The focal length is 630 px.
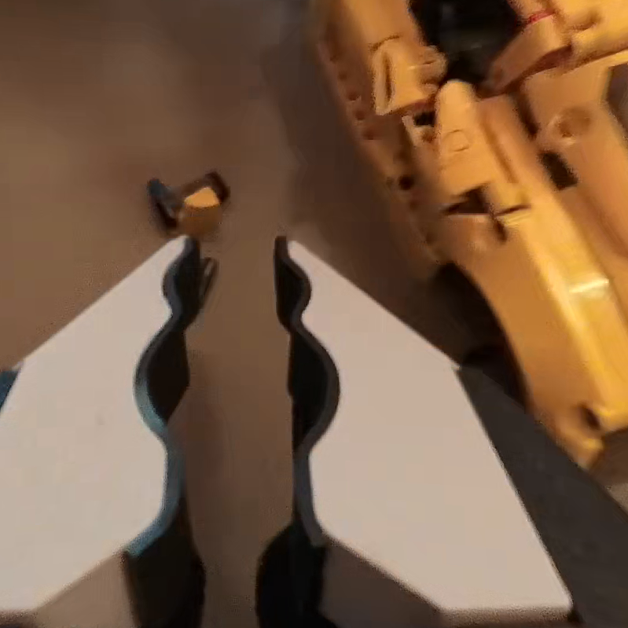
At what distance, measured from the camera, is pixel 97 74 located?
0.21 meters

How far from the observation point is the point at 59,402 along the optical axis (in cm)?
8.5

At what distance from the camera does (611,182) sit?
6.09 inches

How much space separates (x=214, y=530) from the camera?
0.17 metres

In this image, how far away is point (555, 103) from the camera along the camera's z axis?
158mm

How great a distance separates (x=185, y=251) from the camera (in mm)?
123

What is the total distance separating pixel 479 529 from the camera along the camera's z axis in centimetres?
7.4

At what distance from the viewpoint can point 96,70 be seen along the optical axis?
0.21 m
